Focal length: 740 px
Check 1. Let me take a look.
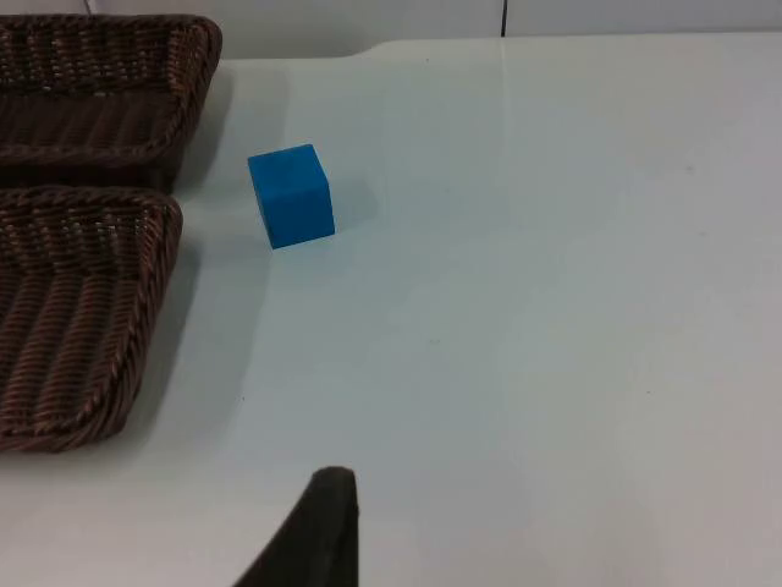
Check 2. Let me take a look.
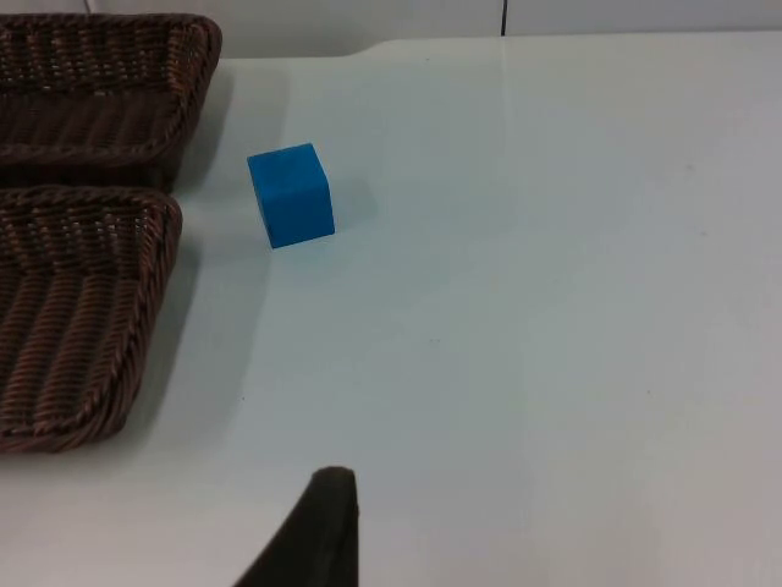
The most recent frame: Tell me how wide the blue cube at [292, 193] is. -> ~2.0 in.
